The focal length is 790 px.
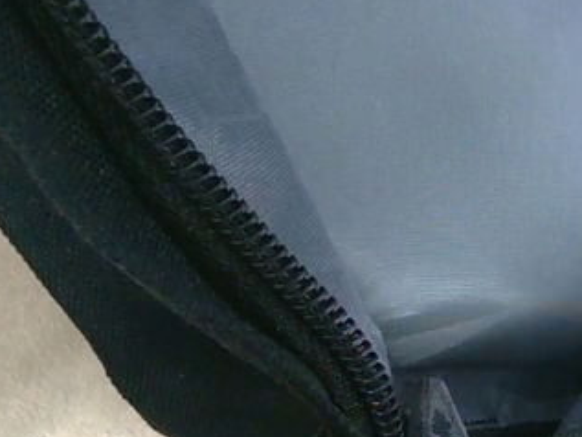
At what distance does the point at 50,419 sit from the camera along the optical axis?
17.8 centimetres

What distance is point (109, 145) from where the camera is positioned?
0.399 feet

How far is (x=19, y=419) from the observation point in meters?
0.17

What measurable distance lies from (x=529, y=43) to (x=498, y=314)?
0.08 m

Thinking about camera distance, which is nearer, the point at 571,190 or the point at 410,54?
the point at 410,54

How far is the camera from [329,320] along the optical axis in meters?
0.11

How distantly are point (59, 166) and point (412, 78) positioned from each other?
3.95 inches

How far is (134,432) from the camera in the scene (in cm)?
18.6

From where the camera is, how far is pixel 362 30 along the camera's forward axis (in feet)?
0.62

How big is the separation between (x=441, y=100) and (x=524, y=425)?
0.10 meters

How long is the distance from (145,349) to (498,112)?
0.361 feet

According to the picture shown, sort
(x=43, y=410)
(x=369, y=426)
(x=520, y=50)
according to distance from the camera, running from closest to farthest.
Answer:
(x=369, y=426)
(x=43, y=410)
(x=520, y=50)

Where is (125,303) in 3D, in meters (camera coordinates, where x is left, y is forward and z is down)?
(0.031, 0.161, 0.017)

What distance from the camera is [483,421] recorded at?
0.22 m

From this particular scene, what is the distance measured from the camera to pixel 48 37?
119 mm

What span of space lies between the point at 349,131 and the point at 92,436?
90mm

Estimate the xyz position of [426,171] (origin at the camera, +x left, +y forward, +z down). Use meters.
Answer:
(-0.035, 0.202, -0.012)

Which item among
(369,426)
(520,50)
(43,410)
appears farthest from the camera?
(520,50)

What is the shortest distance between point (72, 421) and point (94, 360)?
0.54 inches

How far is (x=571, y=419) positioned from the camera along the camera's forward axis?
22.6cm

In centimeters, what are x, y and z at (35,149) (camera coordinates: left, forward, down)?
(3.6, 12.4, -1.0)

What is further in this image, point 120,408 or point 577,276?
point 577,276

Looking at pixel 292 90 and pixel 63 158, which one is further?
pixel 292 90
